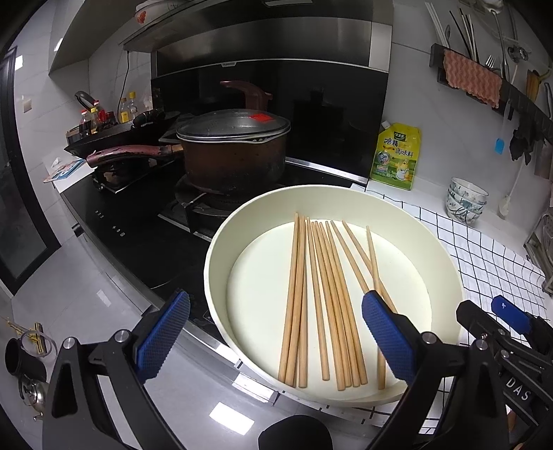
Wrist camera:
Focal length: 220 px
So how far away from us is the round cream tray at (449, 262) in this picture?
203 millimeters
The surface at (370, 253) nearer to the lens than the surface at (233, 66)? (yes/no)
yes
The surface at (355, 211) vs the surface at (405, 333): is the first one nearer the camera? (yes/no)
no
In three-dimensional space, how far apart are the round cream tray at (449, 262) and the surface at (345, 66)?
460 millimeters
Guess how far the surface at (151, 67) is from the lens.
611 millimeters
Estimate the distance between the camera and the surface at (216, 163).
292 millimeters
